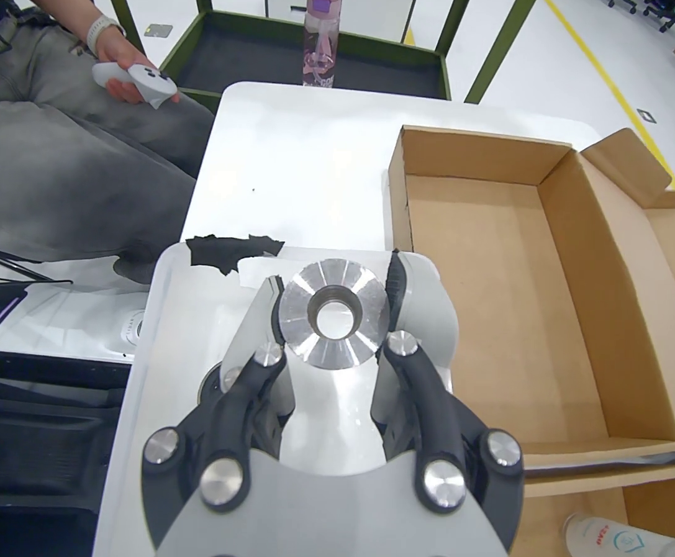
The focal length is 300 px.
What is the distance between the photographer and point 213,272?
0.801 feet

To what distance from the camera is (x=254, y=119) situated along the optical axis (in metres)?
0.40

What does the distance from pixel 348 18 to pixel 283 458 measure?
77.14 inches

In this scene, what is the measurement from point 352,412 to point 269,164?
299 millimetres

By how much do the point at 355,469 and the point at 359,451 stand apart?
14mm

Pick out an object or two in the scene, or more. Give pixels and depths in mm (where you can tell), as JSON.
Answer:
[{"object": "round silver metal disc", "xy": [335, 321]}, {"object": "white tray", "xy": [164, 311], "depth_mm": 201}, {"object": "pink bottle", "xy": [321, 29], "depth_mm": 592}]

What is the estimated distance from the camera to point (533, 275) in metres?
0.33

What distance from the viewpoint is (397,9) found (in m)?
1.40

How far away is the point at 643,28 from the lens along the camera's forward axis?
2299mm

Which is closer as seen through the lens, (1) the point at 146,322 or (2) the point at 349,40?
(1) the point at 146,322

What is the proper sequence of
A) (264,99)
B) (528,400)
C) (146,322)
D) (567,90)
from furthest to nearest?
(567,90) > (264,99) > (528,400) > (146,322)

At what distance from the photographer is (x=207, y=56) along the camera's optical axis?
2.378 feet

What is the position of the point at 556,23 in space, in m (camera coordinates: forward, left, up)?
(2.007, -1.655, 1.937)

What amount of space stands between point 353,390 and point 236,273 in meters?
0.14

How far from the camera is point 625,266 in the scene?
0.26 meters

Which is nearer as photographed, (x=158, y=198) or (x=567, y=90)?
(x=158, y=198)

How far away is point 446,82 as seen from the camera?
2.303ft

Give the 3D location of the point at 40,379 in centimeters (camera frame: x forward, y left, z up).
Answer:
(54.8, 57.3, -19.4)
